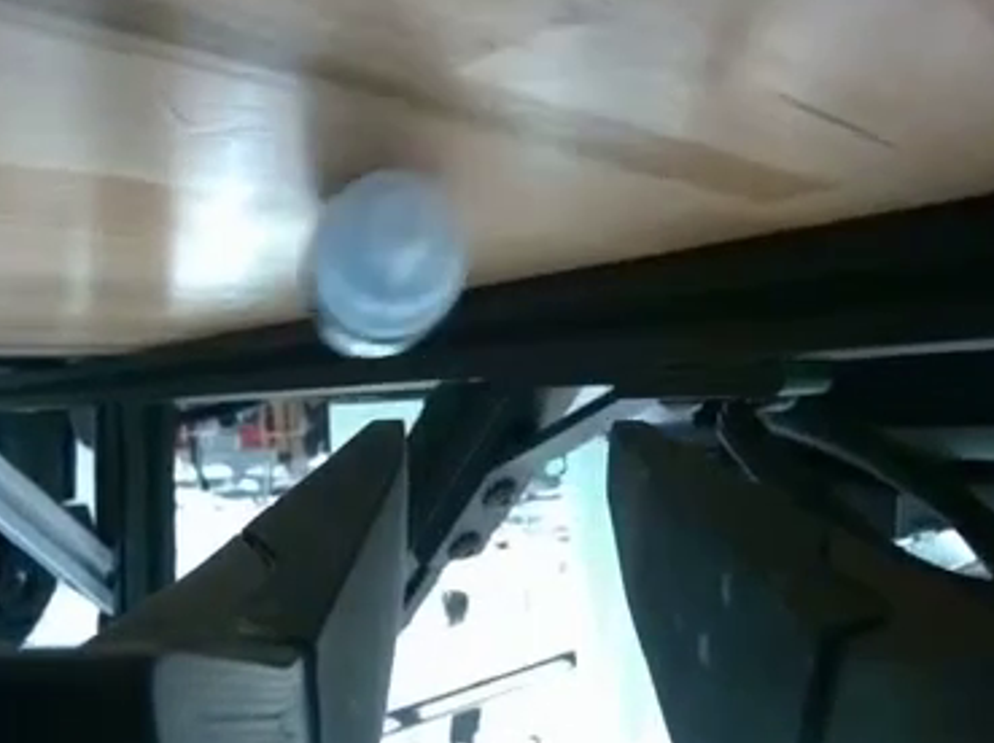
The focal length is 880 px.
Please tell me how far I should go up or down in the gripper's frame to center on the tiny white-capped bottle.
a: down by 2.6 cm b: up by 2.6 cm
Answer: b: up by 2.6 cm
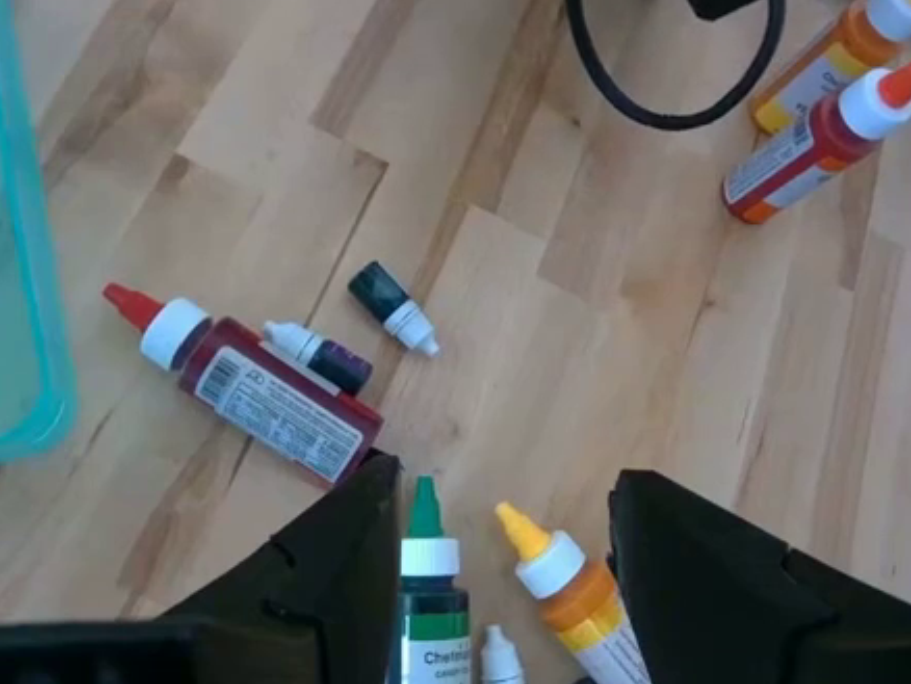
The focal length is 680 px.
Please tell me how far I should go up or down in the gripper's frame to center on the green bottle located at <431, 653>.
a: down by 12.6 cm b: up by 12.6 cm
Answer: a: down by 12.6 cm
